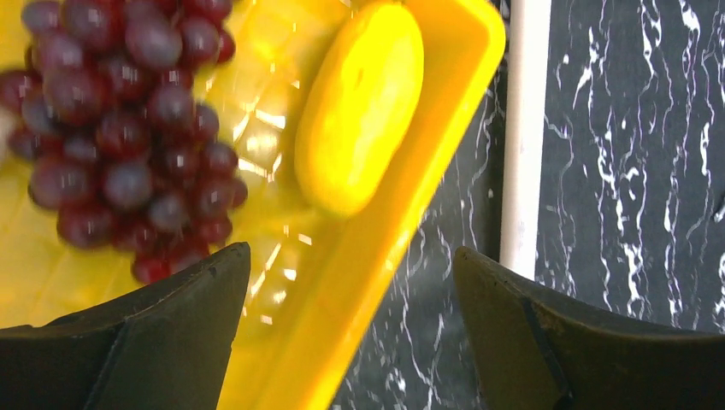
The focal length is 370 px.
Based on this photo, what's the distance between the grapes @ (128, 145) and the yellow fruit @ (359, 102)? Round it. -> Straight line: 0.10 meters.
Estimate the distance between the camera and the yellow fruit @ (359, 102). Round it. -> The yellow fruit @ (359, 102) sits about 0.18 meters away.
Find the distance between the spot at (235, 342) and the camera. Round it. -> The camera is 0.23 meters from the spot at (235, 342).
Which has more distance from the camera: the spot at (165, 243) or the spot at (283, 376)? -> The spot at (283, 376), I'd say.
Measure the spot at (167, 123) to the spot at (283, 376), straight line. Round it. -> Around 0.16 meters.
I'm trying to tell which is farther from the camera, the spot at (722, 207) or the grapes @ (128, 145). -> Farther: the spot at (722, 207)
